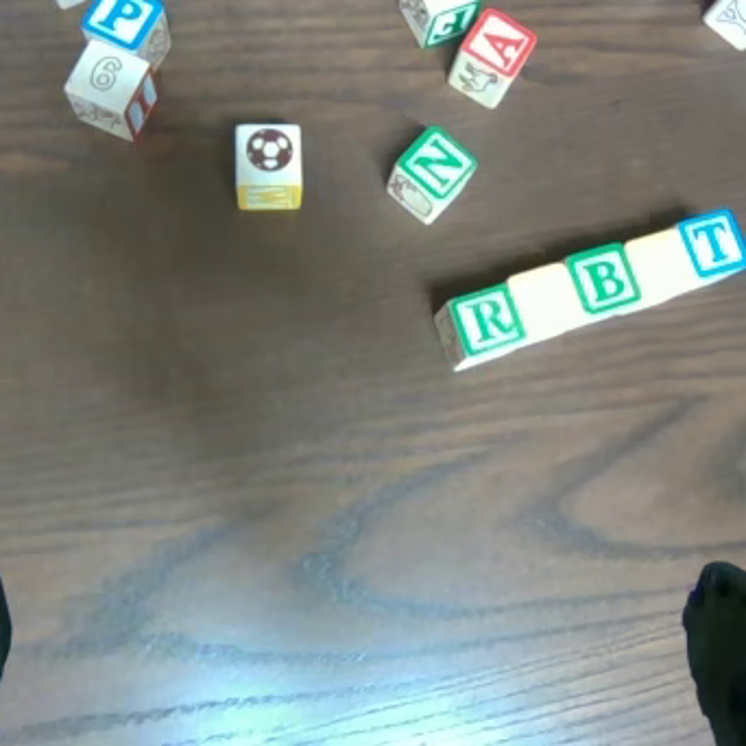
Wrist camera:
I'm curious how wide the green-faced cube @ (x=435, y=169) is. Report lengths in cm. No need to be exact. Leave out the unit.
4
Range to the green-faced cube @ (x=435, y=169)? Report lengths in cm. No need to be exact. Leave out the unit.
33
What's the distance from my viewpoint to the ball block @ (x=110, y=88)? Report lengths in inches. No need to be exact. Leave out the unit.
13
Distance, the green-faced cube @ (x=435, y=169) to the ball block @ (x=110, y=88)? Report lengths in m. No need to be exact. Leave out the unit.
0.15
